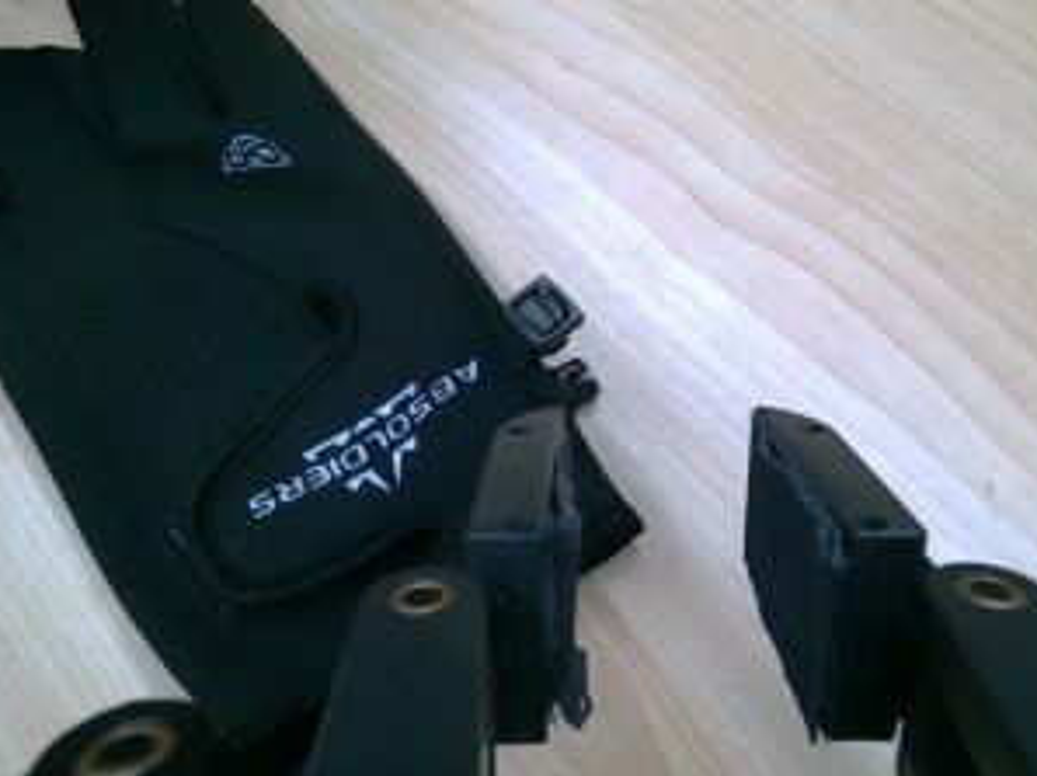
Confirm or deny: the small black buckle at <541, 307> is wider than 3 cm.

No

